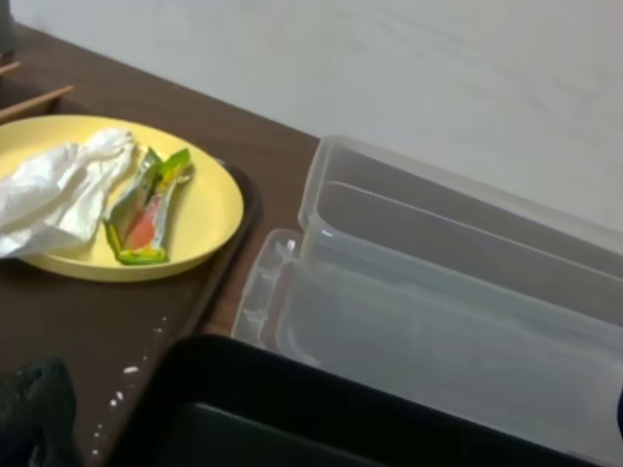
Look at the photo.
which is farther from the gripper fingertips, the white napkin at (26, 202) or the yellow plate at (209, 204)?
yellow plate
Can you tell me whether the green-and-orange wrapper at (148, 204) is within 10 centimetres of the gripper's fingertips in a straight line?
no
